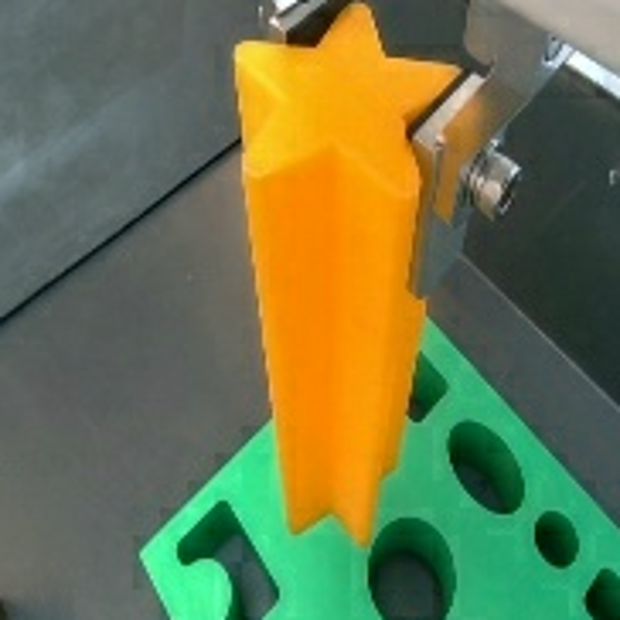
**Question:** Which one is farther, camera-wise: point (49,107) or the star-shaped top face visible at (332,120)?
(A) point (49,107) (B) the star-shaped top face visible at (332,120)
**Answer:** (A)

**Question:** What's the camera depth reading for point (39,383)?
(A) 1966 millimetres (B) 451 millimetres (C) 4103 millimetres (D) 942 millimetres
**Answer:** (B)

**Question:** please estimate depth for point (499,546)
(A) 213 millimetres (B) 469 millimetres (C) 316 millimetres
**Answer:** (C)

